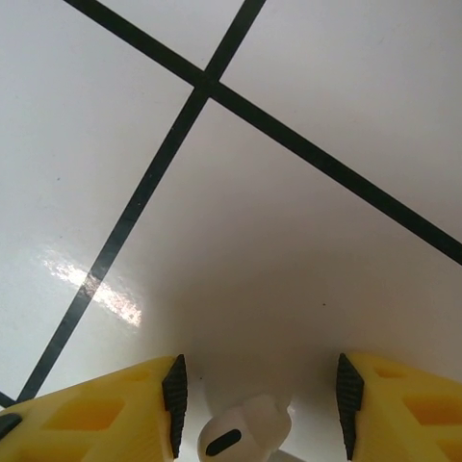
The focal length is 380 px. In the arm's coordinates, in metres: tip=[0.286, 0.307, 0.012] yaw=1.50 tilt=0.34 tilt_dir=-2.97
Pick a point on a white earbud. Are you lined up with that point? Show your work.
White earbud: at (244, 434)
Going straight down, the gripper lands at: (261, 370)
Offset right in the picture: about -0.003 m
Offset up in the picture: about -0.010 m
Picture right, in the arm's axes = (cos(yaw), sin(yaw)) = (cos(1.50), sin(1.50)) = (0.071, 0.997)
Picture up, in the arm's axes = (-sin(yaw), cos(yaw)) = (-0.997, 0.071)
Move = offset right * picture right + offset up * picture up = -0.003 * (0.071, 0.997) + (-0.010) * (-0.997, 0.071) = (0.010, -0.004) m
Goal = tip + move = (0.286, 0.307) + (0.010, -0.004) = (0.296, 0.303) m
Distance to move = sqrt(0.010^2 + (-0.004)^2) = 0.011 m
Lined up (within 0.02 m)? 0.011 < 0.02, so yes
